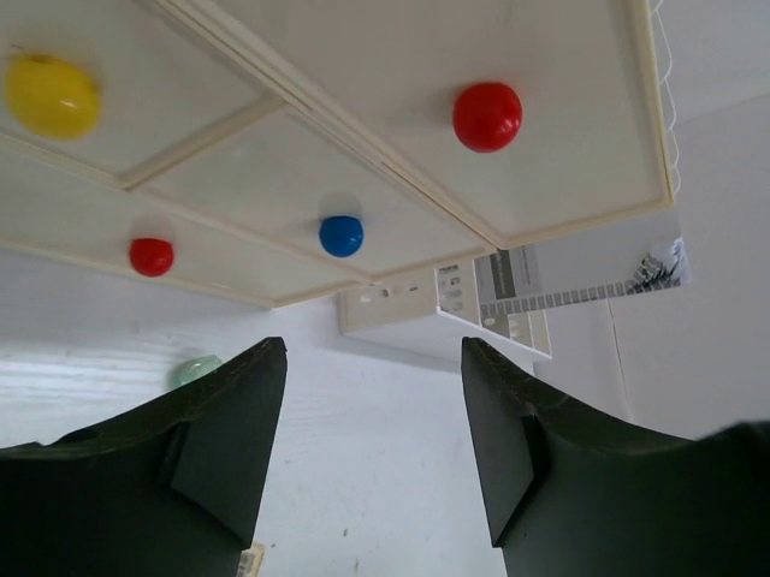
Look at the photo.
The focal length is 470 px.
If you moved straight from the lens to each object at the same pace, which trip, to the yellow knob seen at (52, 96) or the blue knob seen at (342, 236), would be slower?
the blue knob
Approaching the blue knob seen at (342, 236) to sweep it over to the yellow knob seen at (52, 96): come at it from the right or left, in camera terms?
right
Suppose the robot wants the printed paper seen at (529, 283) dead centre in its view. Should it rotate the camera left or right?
right
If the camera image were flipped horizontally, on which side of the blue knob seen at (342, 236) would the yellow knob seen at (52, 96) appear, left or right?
right
